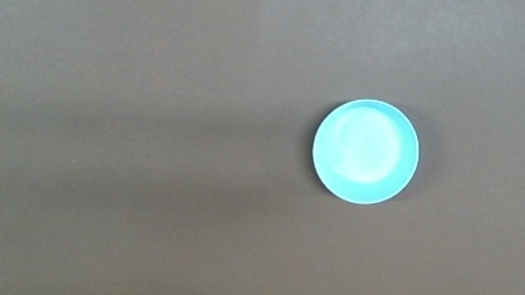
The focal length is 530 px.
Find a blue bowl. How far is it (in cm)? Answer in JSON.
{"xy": [366, 144], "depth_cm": 62.3}
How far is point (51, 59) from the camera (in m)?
0.627
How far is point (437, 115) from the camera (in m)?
0.638
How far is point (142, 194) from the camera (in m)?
0.648
